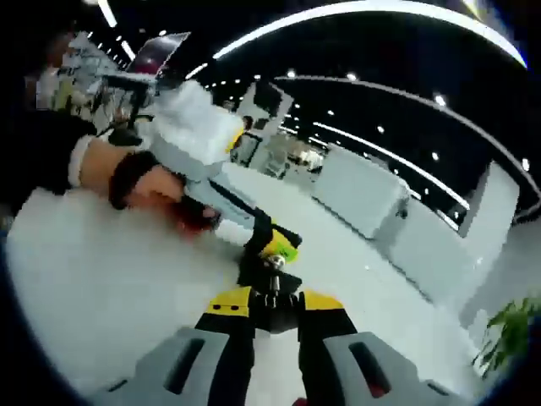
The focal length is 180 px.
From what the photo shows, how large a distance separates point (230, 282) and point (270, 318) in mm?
63

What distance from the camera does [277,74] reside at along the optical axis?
140.73 inches

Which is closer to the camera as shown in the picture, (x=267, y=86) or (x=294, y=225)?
(x=294, y=225)

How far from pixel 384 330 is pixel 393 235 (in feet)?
1.818

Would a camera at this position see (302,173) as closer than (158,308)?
No

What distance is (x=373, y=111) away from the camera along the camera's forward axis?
10.759 feet

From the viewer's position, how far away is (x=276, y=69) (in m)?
3.418

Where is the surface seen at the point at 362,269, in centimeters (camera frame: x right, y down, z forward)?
(19.0, 14.8, 35.2)

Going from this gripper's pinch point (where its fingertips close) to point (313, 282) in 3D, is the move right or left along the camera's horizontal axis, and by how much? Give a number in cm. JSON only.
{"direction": "right", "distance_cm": 3.5}

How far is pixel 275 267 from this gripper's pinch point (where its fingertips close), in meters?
0.024

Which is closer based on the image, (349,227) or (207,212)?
(207,212)

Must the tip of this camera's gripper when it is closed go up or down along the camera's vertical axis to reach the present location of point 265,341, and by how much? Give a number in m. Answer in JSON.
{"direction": "down", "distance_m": 0.049}

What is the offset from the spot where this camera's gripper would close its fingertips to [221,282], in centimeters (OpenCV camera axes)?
(-6.1, 1.3, 1.2)

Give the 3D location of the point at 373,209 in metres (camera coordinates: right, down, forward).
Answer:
(0.383, 0.022, 0.648)

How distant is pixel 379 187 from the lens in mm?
625

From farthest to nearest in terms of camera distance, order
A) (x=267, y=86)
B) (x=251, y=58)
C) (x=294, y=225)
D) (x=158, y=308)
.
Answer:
(x=251, y=58)
(x=267, y=86)
(x=294, y=225)
(x=158, y=308)

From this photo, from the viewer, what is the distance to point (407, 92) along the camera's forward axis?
1.815 meters

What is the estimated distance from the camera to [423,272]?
46.0 centimetres

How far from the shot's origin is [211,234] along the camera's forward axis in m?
0.194

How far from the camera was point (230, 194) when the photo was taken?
0.588ft

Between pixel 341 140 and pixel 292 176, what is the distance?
2.504 meters

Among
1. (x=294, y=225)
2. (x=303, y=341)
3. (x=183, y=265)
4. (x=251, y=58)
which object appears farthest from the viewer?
(x=251, y=58)

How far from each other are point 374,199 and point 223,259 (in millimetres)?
654

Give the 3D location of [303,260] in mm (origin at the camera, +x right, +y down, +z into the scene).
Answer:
(37, 85, 256)

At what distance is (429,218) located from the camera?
1.528 feet

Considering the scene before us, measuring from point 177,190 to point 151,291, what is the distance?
0.276ft

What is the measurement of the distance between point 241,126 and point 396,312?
15.55 inches
